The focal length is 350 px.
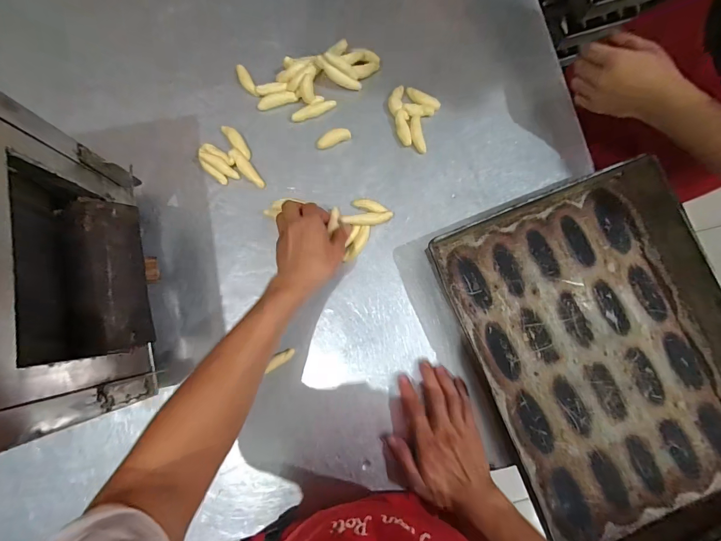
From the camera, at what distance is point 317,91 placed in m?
0.583

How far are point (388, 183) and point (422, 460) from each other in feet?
1.358

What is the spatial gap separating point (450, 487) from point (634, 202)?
1.688ft

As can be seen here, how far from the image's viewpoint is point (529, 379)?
53.0cm

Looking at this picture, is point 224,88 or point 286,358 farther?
point 224,88

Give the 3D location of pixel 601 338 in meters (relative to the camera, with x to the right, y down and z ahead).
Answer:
(0.369, 0.104, 0.537)

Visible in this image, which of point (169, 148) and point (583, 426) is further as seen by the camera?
point (169, 148)

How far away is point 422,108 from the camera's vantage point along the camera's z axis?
0.569m

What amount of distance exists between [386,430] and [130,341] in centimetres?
36.5

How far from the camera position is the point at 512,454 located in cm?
51.7

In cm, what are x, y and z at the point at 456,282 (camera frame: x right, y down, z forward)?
(15.0, 1.8, 54.7)

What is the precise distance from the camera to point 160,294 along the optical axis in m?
0.552

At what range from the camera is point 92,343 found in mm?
406

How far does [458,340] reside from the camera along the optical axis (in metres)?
0.541

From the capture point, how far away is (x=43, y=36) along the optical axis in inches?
22.66

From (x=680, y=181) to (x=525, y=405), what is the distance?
0.516 metres

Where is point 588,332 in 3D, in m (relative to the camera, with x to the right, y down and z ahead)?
(0.350, 0.095, 0.539)

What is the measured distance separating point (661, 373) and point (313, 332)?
0.531 m

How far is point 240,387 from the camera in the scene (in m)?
0.369

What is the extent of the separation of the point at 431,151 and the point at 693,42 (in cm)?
45.8
